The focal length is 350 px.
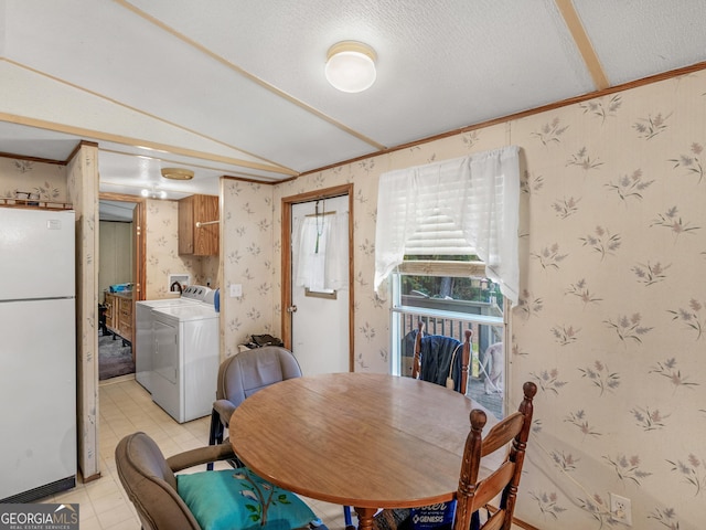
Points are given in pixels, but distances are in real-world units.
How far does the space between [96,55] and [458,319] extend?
2364 millimetres

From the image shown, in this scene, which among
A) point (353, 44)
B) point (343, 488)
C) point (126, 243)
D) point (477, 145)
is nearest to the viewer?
point (343, 488)

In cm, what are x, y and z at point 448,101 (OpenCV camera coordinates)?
(49, -84, 181)

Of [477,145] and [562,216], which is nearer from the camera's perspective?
[562,216]

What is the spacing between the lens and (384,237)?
245 cm

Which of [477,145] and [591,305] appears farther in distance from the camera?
[477,145]

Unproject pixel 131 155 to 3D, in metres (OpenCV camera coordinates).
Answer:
(-1.57, -0.78, 2.51)

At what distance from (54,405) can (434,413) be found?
7.41 feet

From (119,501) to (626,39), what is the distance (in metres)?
3.39

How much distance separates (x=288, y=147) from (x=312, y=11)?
53.8 inches

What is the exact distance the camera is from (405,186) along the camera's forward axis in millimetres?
2346

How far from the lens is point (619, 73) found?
148cm

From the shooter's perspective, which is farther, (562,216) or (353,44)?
(562,216)

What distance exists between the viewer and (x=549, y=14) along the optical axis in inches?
47.8

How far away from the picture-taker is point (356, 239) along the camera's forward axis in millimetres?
2727

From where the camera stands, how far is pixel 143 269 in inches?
169

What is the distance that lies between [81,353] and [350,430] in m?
2.00

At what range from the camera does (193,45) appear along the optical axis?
1.53 meters

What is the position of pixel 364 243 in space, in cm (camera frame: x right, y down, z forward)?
(9, -16, 267)

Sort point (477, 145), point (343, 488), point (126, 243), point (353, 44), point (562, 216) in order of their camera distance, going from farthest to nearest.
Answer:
point (126, 243), point (477, 145), point (562, 216), point (353, 44), point (343, 488)

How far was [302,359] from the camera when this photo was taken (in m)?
3.33

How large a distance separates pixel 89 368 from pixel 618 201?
3.14 metres

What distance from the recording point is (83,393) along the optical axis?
7.49 feet
